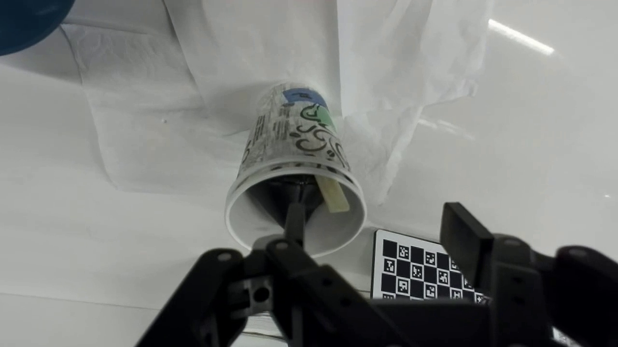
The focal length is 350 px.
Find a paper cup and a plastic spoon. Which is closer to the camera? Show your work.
Paper cup: at (290, 139), depth ≈ 22.0 cm
Plastic spoon: at (332, 193), depth ≈ 19.2 cm
Depths: 19.2 < 22.0
Closer to the camera: plastic spoon
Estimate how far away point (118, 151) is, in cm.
33.1
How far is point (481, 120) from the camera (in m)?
0.333
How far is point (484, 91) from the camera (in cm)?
31.1
